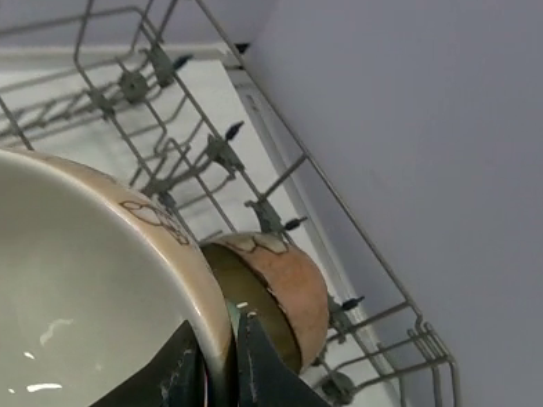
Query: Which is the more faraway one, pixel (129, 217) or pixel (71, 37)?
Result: Pixel (71, 37)
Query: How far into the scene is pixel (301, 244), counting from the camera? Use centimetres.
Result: Approx. 62.4 centimeters
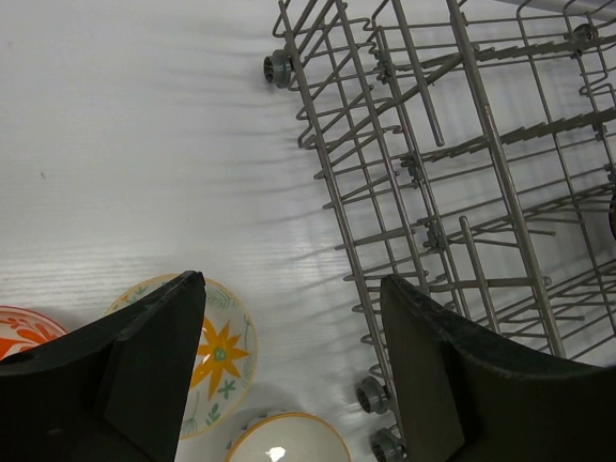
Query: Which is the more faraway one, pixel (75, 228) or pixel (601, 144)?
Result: Pixel (601, 144)
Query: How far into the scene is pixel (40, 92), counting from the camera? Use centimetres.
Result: Approx. 35.2 centimeters
